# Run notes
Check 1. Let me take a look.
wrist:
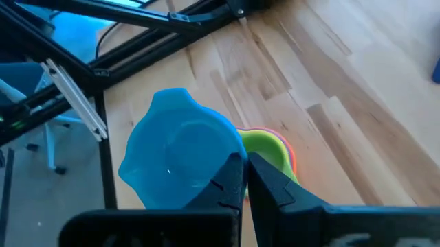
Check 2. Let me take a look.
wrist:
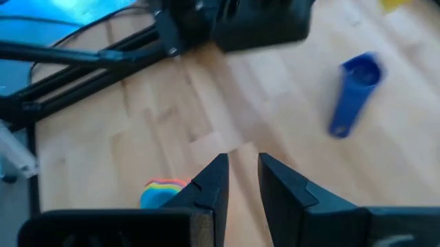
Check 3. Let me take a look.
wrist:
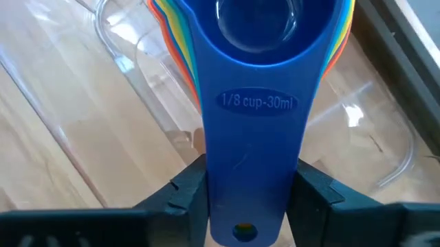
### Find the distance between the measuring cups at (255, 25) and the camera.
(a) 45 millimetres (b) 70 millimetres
b

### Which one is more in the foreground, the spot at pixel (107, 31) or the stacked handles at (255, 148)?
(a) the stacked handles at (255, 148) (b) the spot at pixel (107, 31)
a

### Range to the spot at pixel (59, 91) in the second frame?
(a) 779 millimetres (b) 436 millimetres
b

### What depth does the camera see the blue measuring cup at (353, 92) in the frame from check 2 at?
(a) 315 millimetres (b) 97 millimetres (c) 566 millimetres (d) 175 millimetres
a

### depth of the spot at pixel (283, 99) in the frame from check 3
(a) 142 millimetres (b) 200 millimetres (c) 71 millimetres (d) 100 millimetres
c

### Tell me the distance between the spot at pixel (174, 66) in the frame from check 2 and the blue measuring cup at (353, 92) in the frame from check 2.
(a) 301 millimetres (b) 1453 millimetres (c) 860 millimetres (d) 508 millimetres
a

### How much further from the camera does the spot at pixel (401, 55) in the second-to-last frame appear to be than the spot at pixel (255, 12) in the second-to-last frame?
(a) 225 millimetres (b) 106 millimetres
a

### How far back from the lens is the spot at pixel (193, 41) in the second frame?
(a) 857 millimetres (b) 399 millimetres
b

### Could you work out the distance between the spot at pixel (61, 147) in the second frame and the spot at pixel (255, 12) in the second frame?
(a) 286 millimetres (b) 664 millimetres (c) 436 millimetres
c

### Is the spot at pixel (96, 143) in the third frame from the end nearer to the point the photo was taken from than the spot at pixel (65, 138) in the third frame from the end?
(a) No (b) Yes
b

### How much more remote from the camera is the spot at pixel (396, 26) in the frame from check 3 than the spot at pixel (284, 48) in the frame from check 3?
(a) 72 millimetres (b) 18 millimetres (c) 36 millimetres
a

